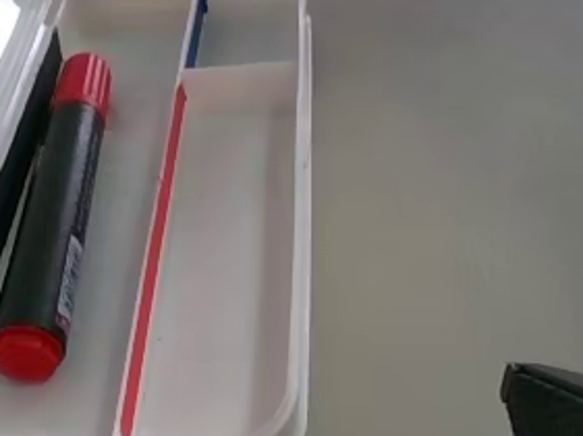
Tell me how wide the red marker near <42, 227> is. The estimated width of the red marker near <42, 227> is 0.017m.
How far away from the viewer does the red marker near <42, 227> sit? From the viewpoint of this photo, the red marker near <42, 227> is 0.225m away.
